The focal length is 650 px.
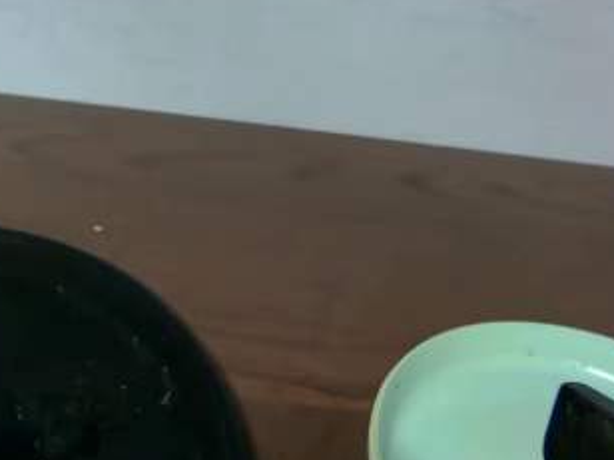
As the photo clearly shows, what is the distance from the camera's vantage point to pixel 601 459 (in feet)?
0.295

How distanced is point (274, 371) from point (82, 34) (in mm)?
379

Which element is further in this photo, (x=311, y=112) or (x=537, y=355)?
(x=311, y=112)

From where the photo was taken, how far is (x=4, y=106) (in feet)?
1.877

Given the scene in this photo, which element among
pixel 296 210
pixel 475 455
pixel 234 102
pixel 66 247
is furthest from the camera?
pixel 234 102

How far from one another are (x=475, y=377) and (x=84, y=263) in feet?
0.728

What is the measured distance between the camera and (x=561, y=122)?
0.613 meters

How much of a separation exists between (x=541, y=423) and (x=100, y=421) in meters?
0.210

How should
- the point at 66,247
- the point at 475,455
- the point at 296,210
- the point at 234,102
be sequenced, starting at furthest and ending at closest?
1. the point at 234,102
2. the point at 296,210
3. the point at 66,247
4. the point at 475,455

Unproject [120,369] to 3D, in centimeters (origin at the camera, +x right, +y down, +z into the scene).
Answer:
(-9.5, 7.1, 32.1)

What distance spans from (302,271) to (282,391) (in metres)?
0.106

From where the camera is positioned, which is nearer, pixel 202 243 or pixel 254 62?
pixel 202 243

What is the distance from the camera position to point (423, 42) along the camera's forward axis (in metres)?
0.570

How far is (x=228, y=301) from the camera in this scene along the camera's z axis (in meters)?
0.386

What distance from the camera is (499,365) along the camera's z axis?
352 millimetres

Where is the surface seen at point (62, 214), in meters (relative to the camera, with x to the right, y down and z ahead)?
(-0.171, -0.011, 0.435)

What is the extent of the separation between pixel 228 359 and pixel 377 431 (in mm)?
95

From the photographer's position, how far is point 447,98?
1.961 ft

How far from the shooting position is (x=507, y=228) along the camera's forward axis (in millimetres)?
509

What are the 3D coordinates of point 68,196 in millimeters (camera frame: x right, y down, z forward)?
(-175, -25, 457)

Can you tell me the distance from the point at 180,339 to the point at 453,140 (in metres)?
0.380

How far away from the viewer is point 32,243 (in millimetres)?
371

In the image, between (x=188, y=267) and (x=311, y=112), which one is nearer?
(x=188, y=267)
